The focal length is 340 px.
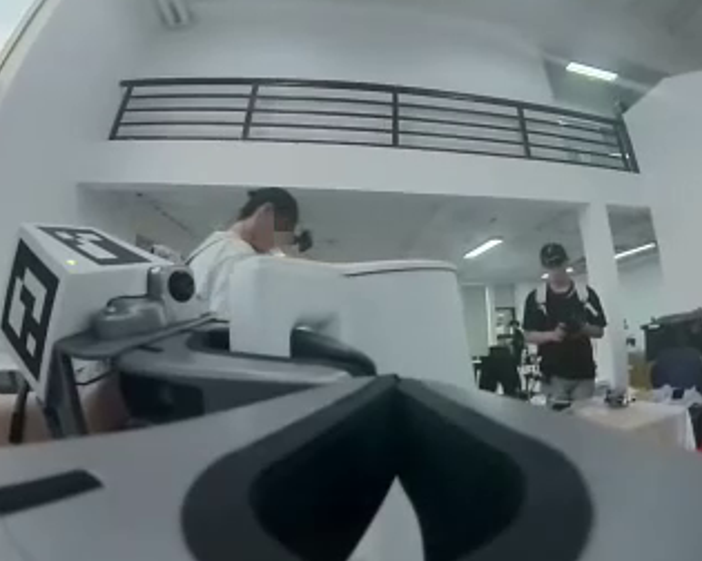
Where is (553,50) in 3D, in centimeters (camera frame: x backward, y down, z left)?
(-348.5, -323.4, -280.8)

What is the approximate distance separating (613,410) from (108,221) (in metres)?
4.69

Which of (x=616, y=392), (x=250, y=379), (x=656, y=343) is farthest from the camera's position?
(x=656, y=343)

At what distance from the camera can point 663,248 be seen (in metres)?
2.80

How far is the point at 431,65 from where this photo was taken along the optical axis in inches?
128.66

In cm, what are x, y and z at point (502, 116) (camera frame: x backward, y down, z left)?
(-324.5, -184.1, -169.1)

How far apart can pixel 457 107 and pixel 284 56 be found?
80.19 inches

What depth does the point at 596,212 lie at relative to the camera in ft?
9.95

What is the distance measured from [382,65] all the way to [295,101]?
41.77 inches

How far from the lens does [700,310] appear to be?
6.738ft

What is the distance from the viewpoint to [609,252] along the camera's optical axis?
300.4 centimetres

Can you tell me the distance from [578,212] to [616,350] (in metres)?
1.63

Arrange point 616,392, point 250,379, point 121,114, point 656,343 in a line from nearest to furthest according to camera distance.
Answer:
1. point 250,379
2. point 616,392
3. point 656,343
4. point 121,114

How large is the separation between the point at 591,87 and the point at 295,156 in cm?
421.5

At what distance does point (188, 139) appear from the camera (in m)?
3.10

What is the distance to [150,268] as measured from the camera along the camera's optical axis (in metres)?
0.18

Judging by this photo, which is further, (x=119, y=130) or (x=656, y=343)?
(x=119, y=130)

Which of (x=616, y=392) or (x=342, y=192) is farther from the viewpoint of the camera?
(x=342, y=192)

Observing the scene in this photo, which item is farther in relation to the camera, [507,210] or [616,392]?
[507,210]

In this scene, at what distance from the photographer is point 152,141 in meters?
3.08

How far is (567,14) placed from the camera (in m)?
2.99

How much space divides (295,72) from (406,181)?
173.1 cm

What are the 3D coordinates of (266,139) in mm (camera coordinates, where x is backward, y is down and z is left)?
(-3154, -1365, 875)
